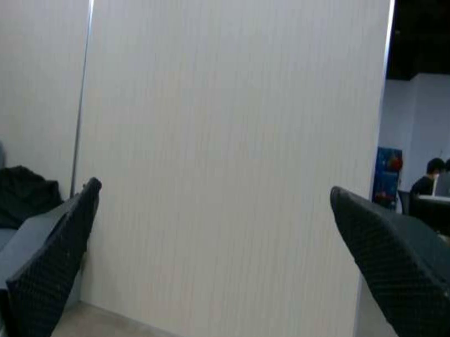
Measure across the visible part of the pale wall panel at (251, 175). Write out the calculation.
Physical span ≈ 127.1 cm
Edges: (79, 159), (369, 186)
Span in pixels = √((369 − 79)² + (186 − 159)²) = 291 px
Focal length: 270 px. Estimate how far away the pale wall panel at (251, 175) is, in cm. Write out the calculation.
Distance from the camera = focal length × physical span ÷ span in pixels = 270 × 127.1 ÷ 291 = 117.9 cm
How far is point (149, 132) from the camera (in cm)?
123.5
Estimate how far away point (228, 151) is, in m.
1.149
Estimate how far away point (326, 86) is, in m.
1.054
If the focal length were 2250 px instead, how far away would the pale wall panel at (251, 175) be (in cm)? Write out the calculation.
Distance from the camera = focal length × physical span ÷ span in pixels = 2250 × 127.1 ÷ 291 = 982.7 cm
